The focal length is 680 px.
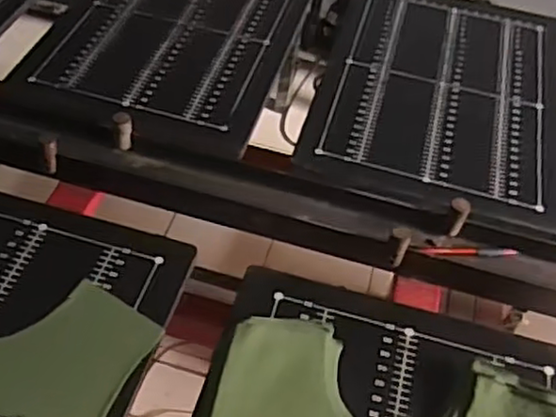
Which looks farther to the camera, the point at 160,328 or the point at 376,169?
the point at 376,169

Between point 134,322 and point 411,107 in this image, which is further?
point 411,107

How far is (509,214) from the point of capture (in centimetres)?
100.7

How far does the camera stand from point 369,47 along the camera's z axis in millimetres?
1285

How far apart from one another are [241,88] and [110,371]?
586mm

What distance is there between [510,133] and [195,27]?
578mm

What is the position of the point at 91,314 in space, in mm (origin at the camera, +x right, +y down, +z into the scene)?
(-220, 126, 783)

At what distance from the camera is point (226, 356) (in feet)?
2.420

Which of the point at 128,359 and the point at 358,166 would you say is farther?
the point at 358,166

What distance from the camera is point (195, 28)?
126.0cm

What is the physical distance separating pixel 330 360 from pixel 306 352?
35 mm

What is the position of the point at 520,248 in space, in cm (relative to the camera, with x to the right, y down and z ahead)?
(33.7, 5.8, 98.6)

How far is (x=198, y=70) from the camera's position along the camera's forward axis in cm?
115.8

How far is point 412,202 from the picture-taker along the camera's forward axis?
98.2 centimetres

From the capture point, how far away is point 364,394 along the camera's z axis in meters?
0.760

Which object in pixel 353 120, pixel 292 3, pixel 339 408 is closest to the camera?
pixel 339 408

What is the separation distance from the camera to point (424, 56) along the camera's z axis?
129.6cm

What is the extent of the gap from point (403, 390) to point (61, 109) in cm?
65.2

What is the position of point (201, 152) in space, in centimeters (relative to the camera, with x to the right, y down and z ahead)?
(-11.6, -8.3, 102.6)

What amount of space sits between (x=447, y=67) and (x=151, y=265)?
709mm

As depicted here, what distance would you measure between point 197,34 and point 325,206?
0.475 metres

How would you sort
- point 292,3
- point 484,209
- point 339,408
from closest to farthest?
point 339,408 → point 484,209 → point 292,3

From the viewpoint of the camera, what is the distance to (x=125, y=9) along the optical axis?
4.169 ft
